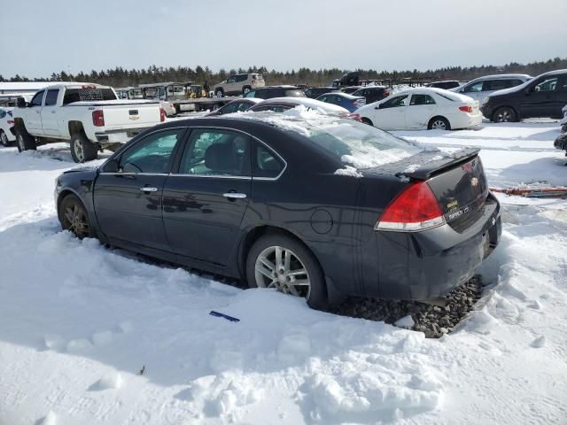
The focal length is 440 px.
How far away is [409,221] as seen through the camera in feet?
9.36

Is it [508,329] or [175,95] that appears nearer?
[508,329]

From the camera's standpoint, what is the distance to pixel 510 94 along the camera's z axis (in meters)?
14.8

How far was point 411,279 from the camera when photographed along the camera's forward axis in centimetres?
290

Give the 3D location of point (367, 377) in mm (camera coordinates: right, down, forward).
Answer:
(478, 943, 2523)

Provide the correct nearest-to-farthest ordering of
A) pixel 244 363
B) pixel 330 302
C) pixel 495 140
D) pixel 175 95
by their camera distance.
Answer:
pixel 244 363
pixel 330 302
pixel 495 140
pixel 175 95

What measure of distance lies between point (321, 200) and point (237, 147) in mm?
1001

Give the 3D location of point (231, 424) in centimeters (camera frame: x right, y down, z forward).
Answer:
(-27, 111, 231)

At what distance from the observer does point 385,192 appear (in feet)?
9.63

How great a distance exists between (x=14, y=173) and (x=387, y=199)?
10.3 metres

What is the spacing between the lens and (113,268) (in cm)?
443

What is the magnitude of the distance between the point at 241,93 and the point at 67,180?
3286 cm

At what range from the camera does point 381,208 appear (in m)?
2.92

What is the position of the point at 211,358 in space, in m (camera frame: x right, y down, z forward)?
(-0.46, 0.94, 2.84)

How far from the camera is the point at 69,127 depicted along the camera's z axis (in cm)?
1155

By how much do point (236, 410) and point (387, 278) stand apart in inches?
50.2

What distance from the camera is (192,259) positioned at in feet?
13.2

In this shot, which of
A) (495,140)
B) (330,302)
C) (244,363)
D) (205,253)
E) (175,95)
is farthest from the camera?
(175,95)

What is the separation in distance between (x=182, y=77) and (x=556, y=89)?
5274 cm

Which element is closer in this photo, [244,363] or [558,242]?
[244,363]

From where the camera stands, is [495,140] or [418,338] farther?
[495,140]

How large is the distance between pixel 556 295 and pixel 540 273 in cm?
36

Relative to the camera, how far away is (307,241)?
10.5ft
